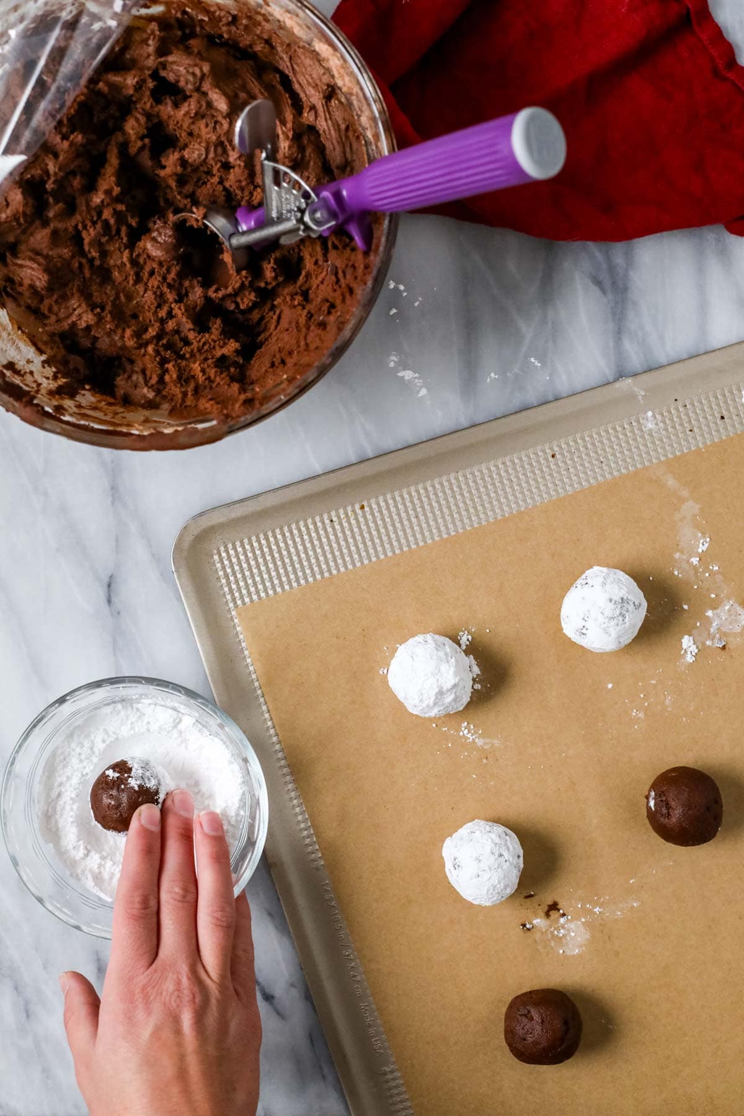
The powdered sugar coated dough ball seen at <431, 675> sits 0.696 metres from the camera.
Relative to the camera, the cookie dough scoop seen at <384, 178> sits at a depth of 0.585 metres.
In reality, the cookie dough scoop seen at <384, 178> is 0.038 metres wide.
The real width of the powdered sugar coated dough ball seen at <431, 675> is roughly 0.042 metres.
